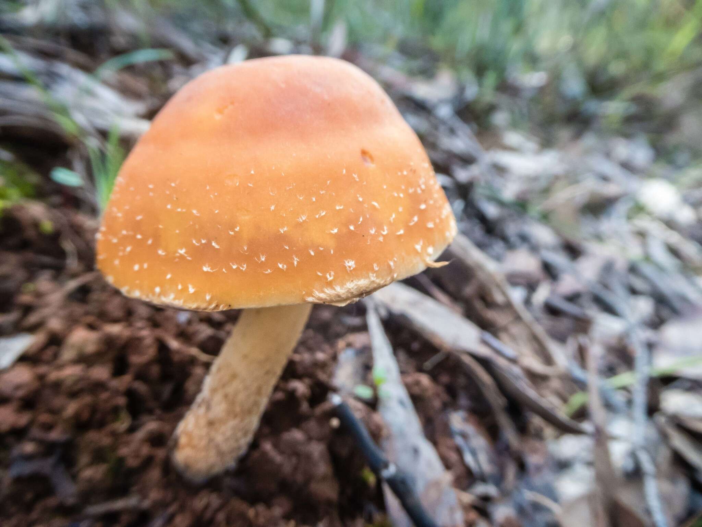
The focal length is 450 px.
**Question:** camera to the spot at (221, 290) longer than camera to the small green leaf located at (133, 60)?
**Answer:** No.

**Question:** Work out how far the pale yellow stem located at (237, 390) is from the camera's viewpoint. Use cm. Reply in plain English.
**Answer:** The z-distance from the camera to the pale yellow stem located at (237, 390) is 9.5 cm.

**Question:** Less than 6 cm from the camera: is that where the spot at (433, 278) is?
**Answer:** No.

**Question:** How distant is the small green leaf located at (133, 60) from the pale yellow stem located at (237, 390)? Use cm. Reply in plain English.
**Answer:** Straight-line distance, the pale yellow stem located at (237, 390) to the small green leaf located at (133, 60): 12.6 cm.

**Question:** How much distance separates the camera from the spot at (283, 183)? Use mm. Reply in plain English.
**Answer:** The distance from the camera to the spot at (283, 183) is 70 mm.

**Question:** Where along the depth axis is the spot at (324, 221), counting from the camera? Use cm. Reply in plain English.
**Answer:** In this image, the depth of the spot at (324, 221) is roughly 6.9 cm.

